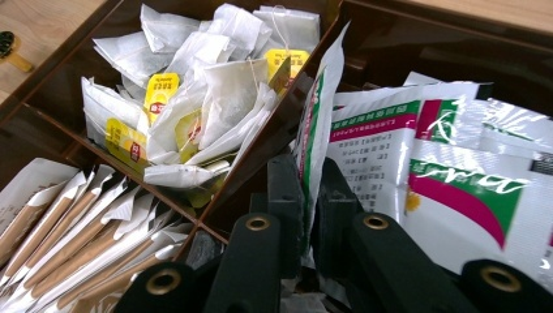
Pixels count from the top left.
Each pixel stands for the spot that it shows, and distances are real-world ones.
measured distance the point at x=197, y=24 to the point at x=97, y=266: 6.1 in
camera range to the point at x=317, y=48: 5.3 in
closest to lens, the point at x=205, y=93 or the point at x=410, y=198: The point at x=410, y=198
